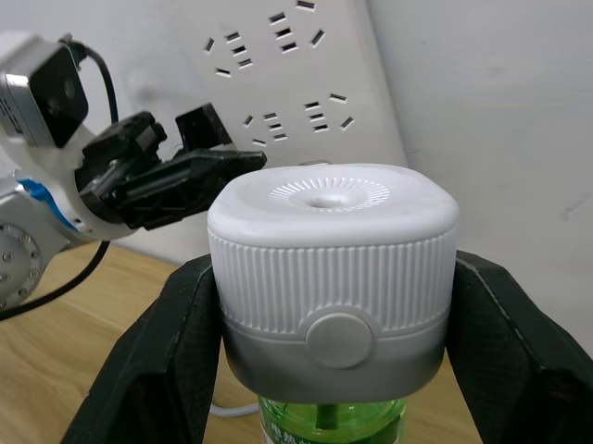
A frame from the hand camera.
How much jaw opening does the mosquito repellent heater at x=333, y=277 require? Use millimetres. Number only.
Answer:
50
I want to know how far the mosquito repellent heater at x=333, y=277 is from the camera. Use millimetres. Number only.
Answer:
67
